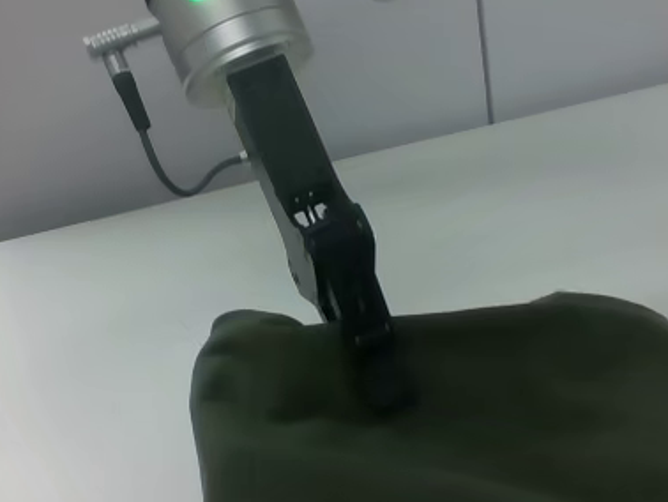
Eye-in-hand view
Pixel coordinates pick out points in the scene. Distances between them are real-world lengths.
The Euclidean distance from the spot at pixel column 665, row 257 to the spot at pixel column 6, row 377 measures 35.7 cm.
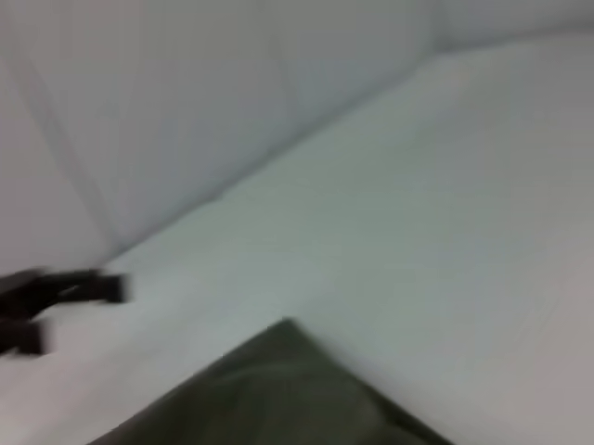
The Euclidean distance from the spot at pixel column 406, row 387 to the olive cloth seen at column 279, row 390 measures 9.5 cm.
